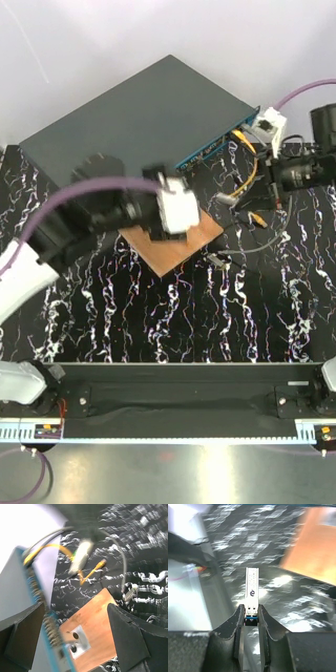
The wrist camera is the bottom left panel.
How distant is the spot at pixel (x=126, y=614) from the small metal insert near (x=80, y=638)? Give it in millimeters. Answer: 471 mm
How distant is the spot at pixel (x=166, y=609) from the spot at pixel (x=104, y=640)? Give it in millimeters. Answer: 224 mm
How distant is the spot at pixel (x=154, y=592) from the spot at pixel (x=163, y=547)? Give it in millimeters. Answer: 145 mm
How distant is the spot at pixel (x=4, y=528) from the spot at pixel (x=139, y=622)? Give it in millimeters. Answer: 669 mm
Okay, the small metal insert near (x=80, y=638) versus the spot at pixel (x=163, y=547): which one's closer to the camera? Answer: the spot at pixel (x=163, y=547)
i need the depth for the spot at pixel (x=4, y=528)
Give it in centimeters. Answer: 56.7 cm
